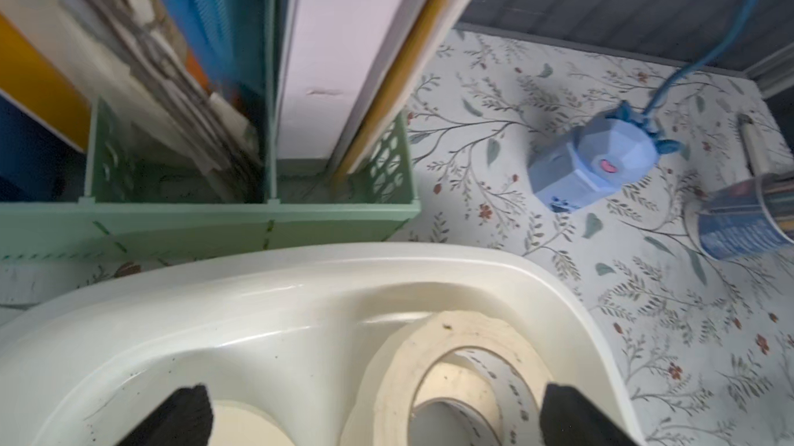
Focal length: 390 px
side shift to align with the roll @ column 449, row 341	44 millimetres right
the roll @ column 449, row 341 camera distance	216 millimetres
